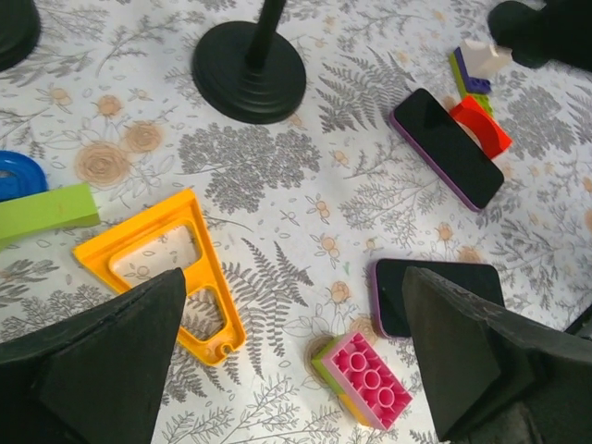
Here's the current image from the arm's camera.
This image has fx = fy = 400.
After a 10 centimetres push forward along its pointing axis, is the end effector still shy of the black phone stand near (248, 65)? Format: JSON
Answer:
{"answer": true}
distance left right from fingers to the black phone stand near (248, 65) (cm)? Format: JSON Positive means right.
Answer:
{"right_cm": -4.7}
